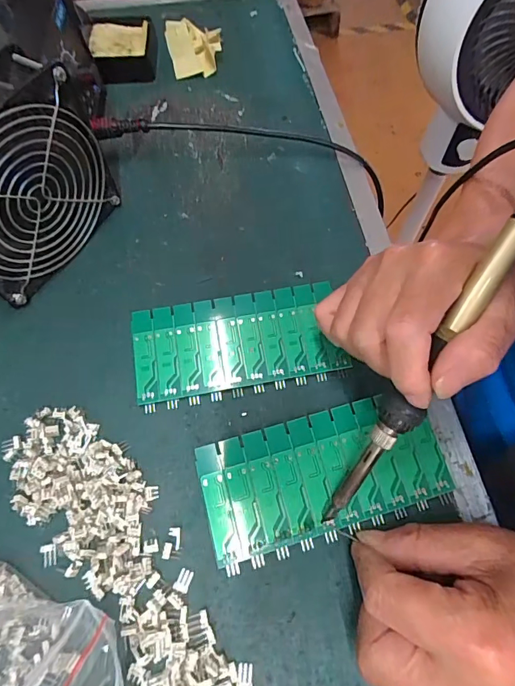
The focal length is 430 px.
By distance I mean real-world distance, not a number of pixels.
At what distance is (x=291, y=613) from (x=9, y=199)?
11.10 inches

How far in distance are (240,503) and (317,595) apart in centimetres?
6.1

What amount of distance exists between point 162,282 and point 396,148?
4.561 feet

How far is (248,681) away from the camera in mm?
221

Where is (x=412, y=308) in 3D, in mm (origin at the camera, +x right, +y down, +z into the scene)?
(70, -16, 191)

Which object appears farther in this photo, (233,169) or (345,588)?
(233,169)

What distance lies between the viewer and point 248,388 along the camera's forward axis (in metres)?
0.282

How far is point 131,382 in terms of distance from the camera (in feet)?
0.953

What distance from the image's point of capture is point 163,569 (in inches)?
9.48

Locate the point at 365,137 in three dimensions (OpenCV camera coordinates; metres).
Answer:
(0.381, -0.725, 1.456)

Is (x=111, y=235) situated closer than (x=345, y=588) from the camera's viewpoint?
No

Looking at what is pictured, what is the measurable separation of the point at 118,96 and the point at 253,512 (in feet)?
1.273

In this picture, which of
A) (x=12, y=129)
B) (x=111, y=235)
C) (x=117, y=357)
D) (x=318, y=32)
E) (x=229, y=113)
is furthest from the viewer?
(x=318, y=32)

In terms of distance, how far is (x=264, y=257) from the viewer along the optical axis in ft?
1.078

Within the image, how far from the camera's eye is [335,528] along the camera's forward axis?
24.4 centimetres

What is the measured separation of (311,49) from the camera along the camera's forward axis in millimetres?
423

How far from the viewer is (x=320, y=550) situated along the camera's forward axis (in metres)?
0.245

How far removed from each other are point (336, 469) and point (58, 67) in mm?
281

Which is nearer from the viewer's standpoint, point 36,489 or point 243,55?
point 36,489

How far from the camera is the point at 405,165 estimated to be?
1401 millimetres

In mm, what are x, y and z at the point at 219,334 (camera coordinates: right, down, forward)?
(-25, -6, 289)

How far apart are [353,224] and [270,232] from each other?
2.65 inches

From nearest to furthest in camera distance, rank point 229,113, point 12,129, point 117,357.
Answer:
point 12,129 < point 117,357 < point 229,113
